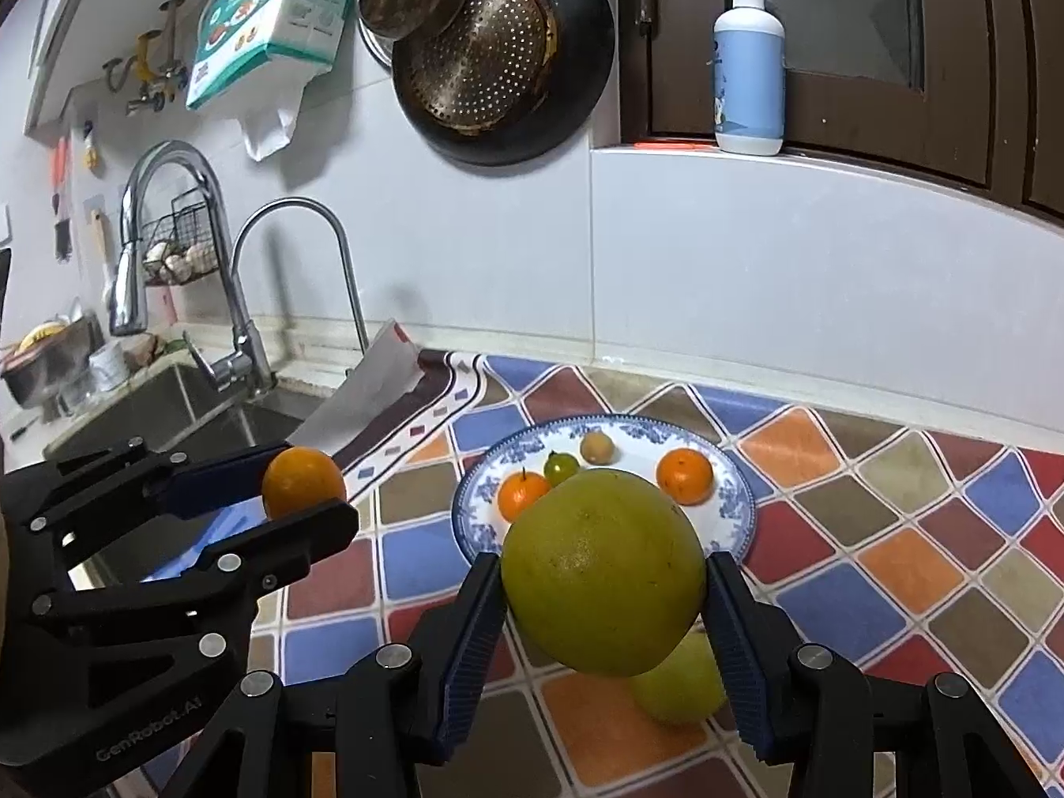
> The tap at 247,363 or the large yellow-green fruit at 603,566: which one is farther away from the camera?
The tap
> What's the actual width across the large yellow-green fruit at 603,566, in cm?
4.6 cm
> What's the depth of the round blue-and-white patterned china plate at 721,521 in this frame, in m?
0.334 m
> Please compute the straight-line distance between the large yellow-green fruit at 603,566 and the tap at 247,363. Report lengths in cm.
68.1 cm
